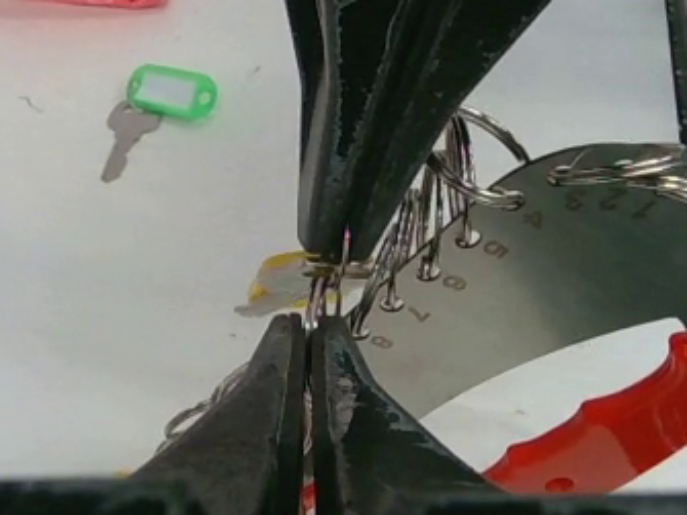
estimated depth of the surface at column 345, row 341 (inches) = 5.0
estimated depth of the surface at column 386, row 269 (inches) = 5.5
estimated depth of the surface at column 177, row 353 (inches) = 11.6
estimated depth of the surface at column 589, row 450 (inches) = 6.6
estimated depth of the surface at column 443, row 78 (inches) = 4.1
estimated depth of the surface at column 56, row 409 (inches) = 11.0
